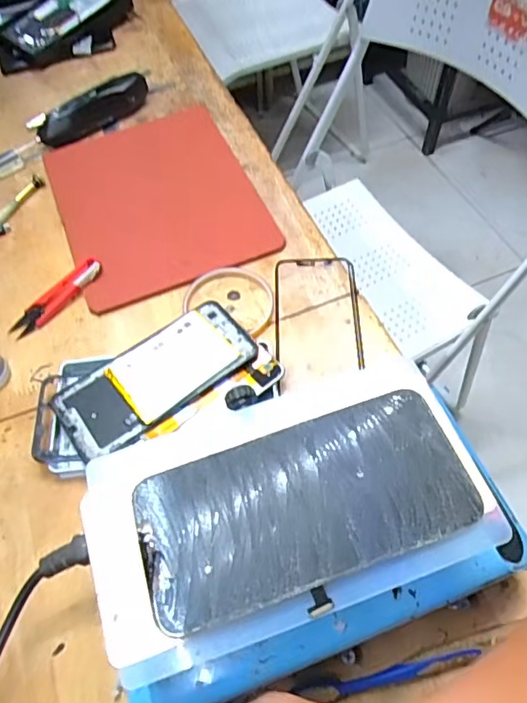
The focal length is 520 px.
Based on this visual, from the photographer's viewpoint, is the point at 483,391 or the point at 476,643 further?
the point at 483,391

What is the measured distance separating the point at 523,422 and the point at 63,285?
3.479 feet

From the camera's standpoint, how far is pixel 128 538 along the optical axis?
0.246 meters

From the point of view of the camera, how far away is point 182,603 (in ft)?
0.744

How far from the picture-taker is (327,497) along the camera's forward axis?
0.825 ft

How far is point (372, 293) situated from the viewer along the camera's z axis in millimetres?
855

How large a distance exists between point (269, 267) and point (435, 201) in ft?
3.654

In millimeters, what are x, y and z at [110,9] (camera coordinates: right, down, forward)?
(-200, -446, 685)

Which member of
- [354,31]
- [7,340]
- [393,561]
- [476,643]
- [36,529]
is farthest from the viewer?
[354,31]

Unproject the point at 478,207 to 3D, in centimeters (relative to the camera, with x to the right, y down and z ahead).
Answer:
(59.8, -40.0, 145.7)

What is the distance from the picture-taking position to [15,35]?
26.03 inches

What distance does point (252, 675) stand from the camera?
265 millimetres

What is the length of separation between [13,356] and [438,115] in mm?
1415

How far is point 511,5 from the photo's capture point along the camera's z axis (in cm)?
62.6

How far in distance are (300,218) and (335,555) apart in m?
0.382

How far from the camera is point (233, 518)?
249 millimetres

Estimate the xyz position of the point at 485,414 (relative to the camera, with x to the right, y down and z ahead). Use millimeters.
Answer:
(506, 143, 1197)

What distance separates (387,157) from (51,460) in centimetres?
144.5

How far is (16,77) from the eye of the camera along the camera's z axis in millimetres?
660

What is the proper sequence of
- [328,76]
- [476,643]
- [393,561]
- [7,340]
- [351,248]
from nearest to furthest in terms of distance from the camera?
[393,561] < [476,643] < [7,340] < [351,248] < [328,76]

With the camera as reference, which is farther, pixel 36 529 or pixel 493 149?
pixel 493 149

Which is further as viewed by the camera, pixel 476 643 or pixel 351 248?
pixel 351 248

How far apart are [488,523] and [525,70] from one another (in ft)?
2.036
